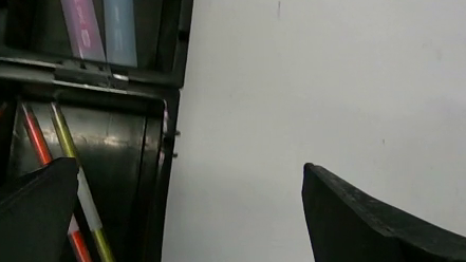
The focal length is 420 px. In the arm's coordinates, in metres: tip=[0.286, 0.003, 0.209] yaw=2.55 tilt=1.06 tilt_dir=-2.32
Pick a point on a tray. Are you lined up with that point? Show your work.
Tray: at (180, 25)
Going straight down, the gripper lands at: (131, 179)
Gap right in the image ≈ 0.020 m
Gap up in the image ≈ 0.098 m
Image right, in the arm's axes = (cos(yaw), sin(yaw)) = (cos(2.55), sin(2.55)) = (-0.830, 0.558)
Image up, in the arm's axes = (-sin(yaw), cos(yaw)) = (-0.558, -0.830)
Move = gap right × image right + gap up × image up = 0.020 × (-0.830, 0.558) + 0.098 × (-0.558, -0.830) = (-0.071, -0.070) m
Target = tip + move = (0.286, 0.003) + (-0.071, -0.070) = (0.215, -0.067) m
Length of the move = √((-0.071)² + (-0.070)²) = 0.100 m
Lined up (within 0.02 m)? 0.100 ≥ 0.02, so no
